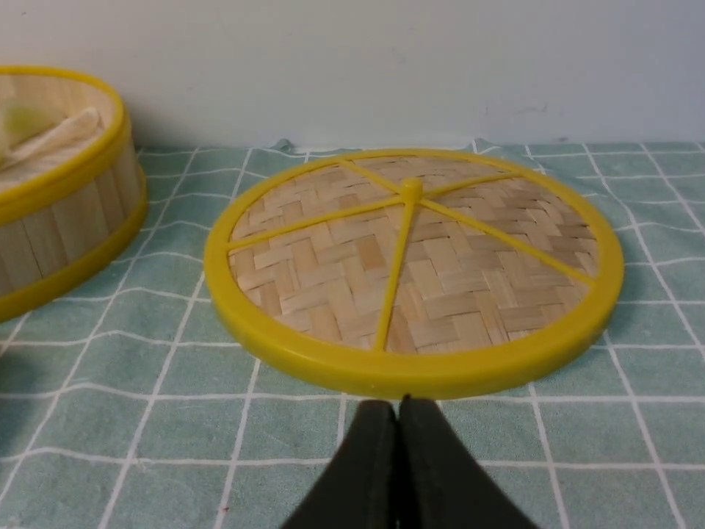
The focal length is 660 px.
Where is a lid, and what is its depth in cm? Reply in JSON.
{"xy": [421, 256], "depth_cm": 36.5}
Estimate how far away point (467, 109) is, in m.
0.52
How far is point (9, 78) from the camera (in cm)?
48.0
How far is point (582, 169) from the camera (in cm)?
49.2
